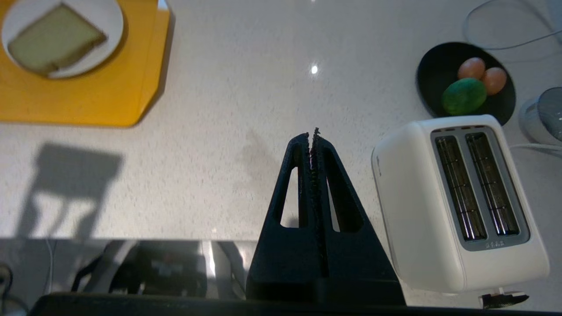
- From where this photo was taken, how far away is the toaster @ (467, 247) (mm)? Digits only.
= 329
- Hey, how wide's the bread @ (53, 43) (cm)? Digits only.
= 13.1
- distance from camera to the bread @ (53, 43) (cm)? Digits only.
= 48.8
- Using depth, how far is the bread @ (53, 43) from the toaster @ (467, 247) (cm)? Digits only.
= 71.0
